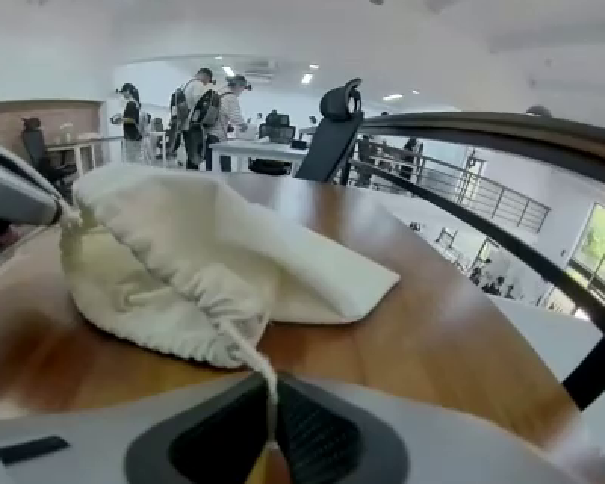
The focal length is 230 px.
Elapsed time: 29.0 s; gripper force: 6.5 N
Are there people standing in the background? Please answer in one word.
Yes
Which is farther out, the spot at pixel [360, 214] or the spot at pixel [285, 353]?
The spot at pixel [360, 214]
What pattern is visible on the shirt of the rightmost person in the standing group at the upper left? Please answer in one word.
Striped
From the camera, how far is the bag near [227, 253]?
15 centimetres
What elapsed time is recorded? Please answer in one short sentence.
The recorded elapsed time is 29.0 s.
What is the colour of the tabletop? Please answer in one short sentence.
The tabletop is brown.
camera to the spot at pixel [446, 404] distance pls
13 centimetres
